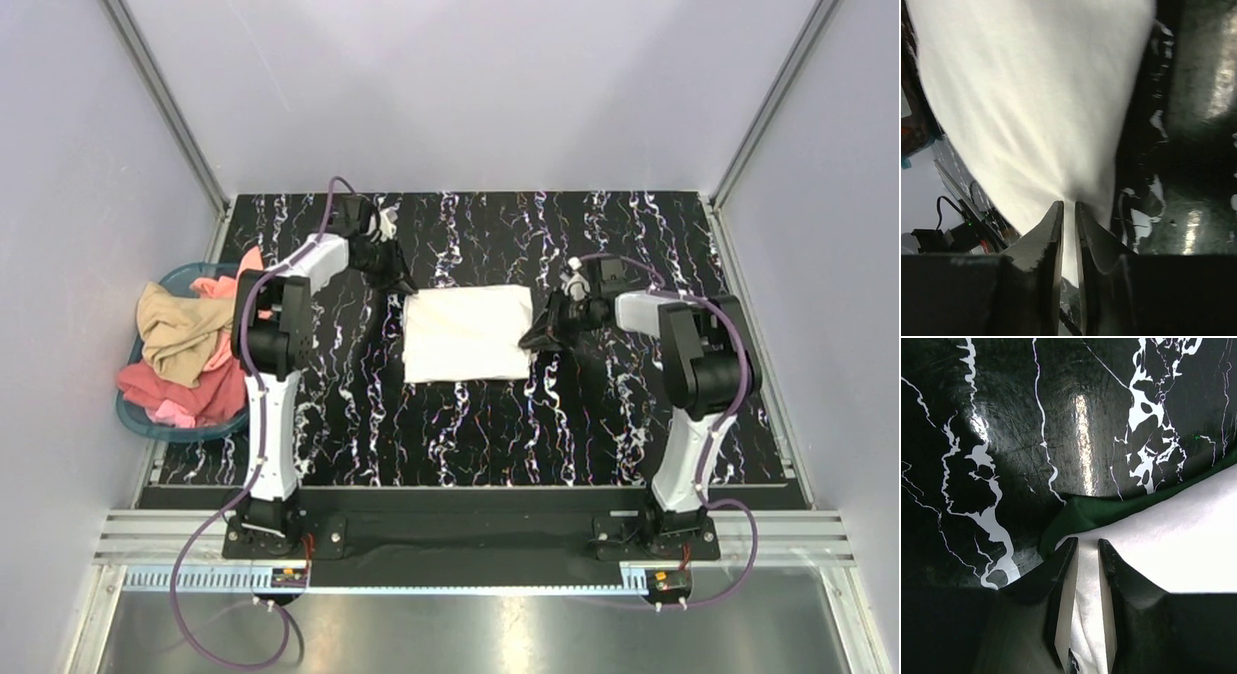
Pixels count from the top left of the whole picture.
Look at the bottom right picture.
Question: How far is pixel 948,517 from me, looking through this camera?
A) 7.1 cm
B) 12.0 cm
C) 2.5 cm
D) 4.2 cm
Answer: B

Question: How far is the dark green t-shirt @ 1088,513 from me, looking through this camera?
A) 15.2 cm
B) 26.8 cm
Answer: A

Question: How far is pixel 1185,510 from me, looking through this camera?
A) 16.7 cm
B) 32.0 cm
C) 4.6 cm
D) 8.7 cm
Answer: A

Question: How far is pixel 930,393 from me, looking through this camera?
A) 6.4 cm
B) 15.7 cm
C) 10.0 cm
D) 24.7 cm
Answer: C

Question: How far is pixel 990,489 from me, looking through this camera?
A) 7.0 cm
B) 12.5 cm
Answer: B

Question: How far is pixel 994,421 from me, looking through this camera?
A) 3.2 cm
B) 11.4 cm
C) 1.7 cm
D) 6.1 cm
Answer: B

